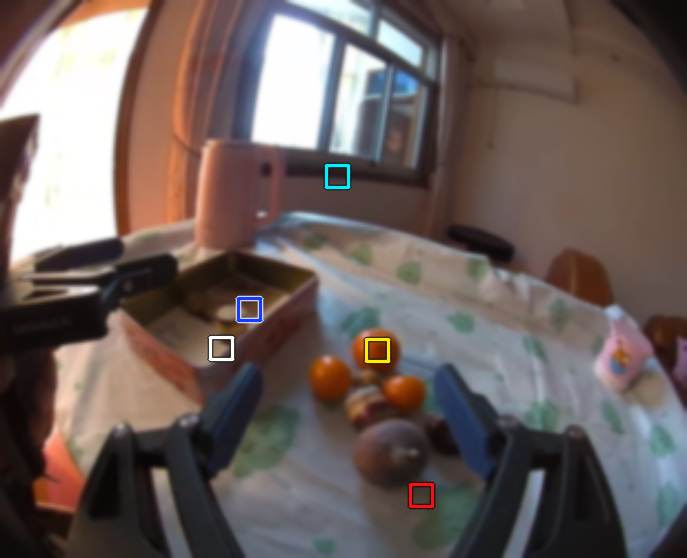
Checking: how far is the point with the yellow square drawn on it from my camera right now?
9.1 inches
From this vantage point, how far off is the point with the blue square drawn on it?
12.1 inches
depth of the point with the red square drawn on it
5.4 inches
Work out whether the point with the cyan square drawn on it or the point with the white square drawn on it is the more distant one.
the point with the cyan square drawn on it
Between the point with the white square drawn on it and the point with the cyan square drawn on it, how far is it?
58.5 inches
